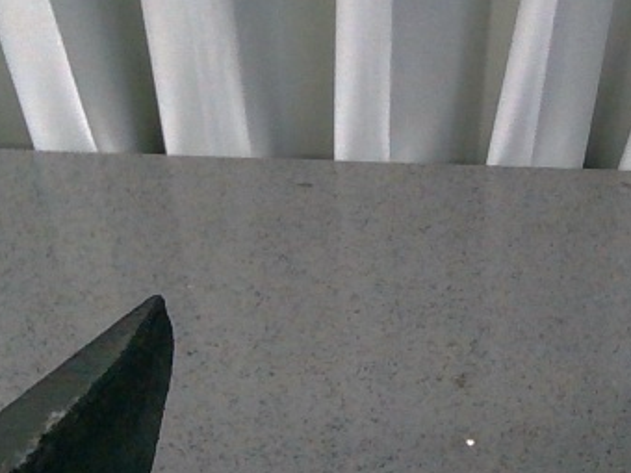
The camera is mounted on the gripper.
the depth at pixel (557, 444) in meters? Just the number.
0.418
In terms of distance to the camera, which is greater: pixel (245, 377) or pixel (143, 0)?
pixel (143, 0)
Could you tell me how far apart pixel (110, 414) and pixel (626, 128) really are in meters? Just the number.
0.630
